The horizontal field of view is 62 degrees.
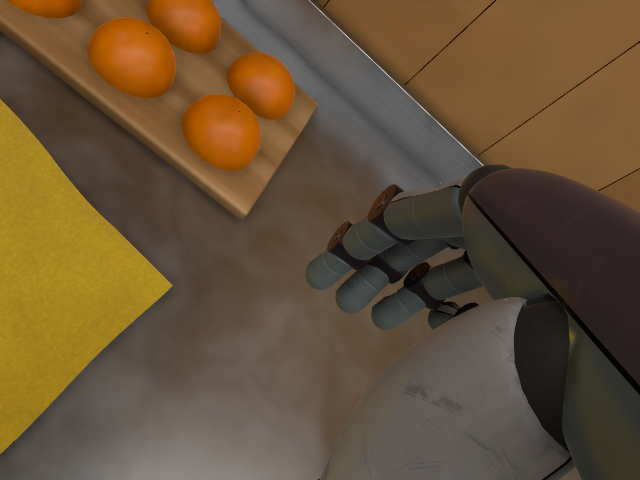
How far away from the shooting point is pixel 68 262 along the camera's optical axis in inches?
14.18

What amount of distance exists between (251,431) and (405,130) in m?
0.419

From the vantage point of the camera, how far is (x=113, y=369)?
350 mm

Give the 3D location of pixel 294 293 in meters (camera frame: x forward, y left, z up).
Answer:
(0.469, 0.022, -0.047)

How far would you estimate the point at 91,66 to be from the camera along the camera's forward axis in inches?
17.03

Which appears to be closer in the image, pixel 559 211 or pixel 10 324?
pixel 559 211

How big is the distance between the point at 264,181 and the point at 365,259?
11.82 inches

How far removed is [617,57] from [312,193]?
13.41 inches

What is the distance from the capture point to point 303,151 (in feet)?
1.852

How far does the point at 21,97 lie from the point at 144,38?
10.4cm

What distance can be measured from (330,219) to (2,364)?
1.037 ft

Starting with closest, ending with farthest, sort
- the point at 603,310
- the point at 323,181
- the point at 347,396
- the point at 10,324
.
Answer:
the point at 603,310 < the point at 10,324 < the point at 347,396 < the point at 323,181

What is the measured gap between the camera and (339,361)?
1.525 ft

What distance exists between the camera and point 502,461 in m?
0.078

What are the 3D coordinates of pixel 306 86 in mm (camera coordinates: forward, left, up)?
(621, 16, 178)

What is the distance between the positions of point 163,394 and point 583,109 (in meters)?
0.520

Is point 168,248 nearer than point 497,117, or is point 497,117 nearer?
point 168,248

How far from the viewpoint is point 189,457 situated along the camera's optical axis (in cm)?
35.3

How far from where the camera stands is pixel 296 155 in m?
0.555

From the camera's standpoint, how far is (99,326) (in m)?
0.352

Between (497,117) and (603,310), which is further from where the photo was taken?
(497,117)

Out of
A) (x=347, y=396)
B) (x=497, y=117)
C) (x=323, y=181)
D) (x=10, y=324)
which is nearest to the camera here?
(x=10, y=324)

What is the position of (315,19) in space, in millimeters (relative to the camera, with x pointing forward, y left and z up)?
(606, 5, 250)
